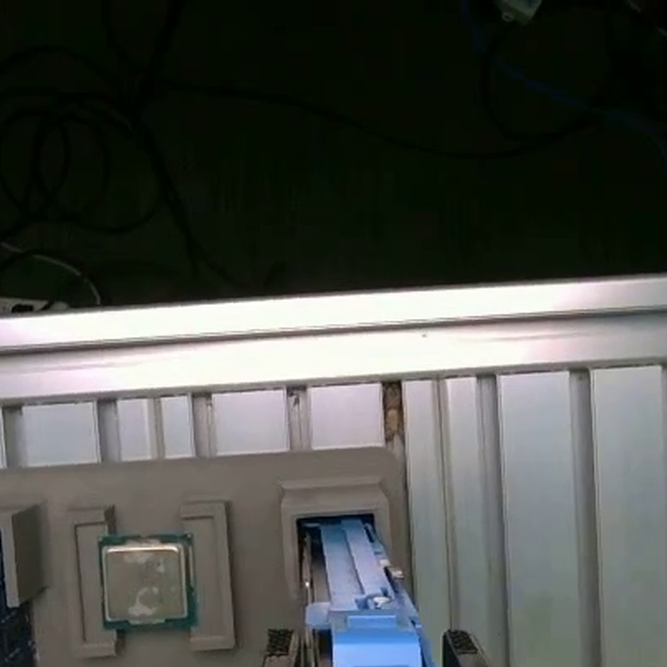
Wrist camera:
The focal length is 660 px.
Q: How distant is the disk at column 373, row 662 from the processor chip at column 148, row 581?
A: Roughly 16.0 cm in a straight line.
Q: how wide the processor chip is?
A: 3.6 cm, roughly.
